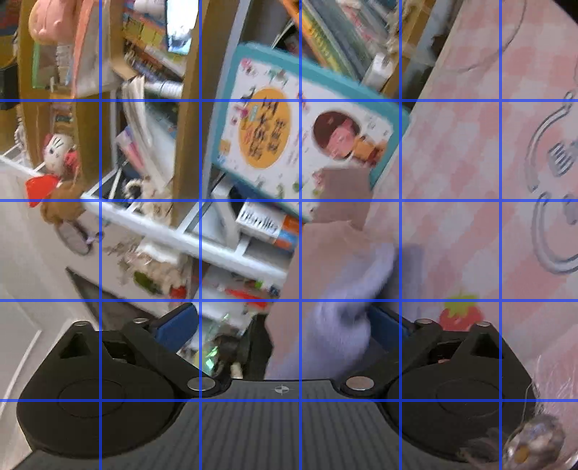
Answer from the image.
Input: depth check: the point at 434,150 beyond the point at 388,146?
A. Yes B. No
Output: B
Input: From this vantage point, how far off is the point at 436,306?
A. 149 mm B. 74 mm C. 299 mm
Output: A
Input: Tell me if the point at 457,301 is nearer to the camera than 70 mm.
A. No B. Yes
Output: A
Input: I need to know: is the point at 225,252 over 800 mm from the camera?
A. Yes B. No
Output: B
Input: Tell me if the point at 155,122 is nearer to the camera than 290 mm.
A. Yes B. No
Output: B
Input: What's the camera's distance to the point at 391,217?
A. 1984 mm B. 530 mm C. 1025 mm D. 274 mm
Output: D
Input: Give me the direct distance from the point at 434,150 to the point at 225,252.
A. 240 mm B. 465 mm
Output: B
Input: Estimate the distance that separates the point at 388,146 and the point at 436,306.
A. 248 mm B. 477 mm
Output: A
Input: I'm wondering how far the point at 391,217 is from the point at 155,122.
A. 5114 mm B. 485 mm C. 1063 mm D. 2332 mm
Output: B
